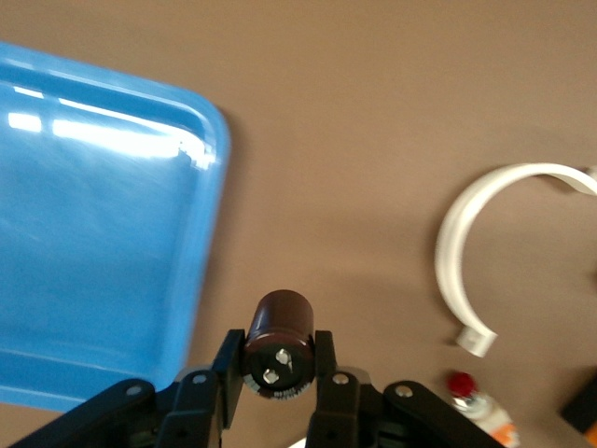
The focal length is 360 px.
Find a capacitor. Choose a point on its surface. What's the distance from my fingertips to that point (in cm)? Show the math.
Where the fingertips would meet: at (278, 364), depth ≈ 16.4 cm
Capacitor: at (278, 338), depth ≈ 14.1 cm
Ahead = object depth − fingertip depth = 14.1 − 16.4 = -2.3 cm
Right of the fingertips ≈ 0.1 cm
Down from the fingertips ≈ -1.9 cm
Total distance = √(ahead² + right² + down²) = √((-2.3)² + 0.1² + (-1.9)²) = 3.0 cm
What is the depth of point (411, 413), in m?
0.100
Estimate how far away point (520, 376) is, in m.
0.347
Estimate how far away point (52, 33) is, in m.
0.276
